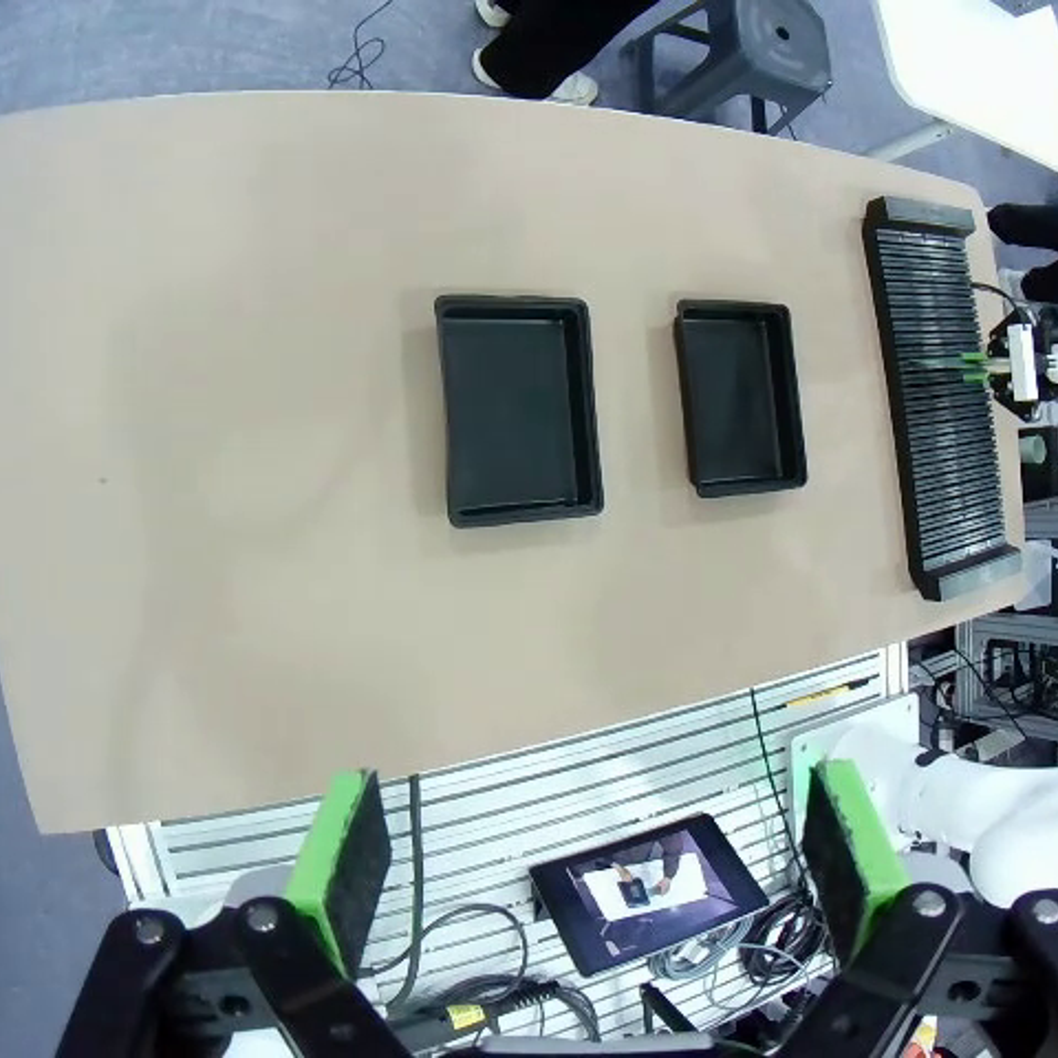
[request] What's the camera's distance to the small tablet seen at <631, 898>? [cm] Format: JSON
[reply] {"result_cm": 83.3}
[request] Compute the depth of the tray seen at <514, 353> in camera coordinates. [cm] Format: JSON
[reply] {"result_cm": 67.9}
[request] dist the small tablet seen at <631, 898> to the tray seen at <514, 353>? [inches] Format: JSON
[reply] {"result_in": 23.5}
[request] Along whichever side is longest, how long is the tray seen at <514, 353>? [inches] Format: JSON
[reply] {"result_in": 7.5}
